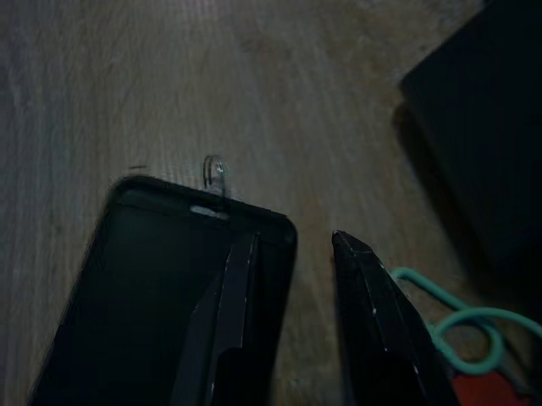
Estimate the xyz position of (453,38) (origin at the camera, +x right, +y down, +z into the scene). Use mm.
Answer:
(60, -55, 112)

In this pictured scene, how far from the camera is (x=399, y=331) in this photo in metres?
0.070

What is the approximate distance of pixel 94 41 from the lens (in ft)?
0.502

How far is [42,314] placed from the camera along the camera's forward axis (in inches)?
4.47

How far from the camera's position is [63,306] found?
11.5 cm

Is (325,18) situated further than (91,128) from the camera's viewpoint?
Yes

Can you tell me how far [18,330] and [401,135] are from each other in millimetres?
161

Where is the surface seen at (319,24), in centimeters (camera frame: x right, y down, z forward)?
(2.3, -8.8, 16.5)

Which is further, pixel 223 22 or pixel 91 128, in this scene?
pixel 223 22

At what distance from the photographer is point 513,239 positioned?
0.106m

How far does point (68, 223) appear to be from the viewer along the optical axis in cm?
12.5

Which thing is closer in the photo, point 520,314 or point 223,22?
point 520,314

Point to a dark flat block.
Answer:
(170,288)

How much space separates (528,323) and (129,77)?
18.0 cm

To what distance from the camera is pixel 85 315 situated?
112 millimetres

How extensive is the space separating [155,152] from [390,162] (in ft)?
0.317

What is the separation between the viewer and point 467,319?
0.392 feet
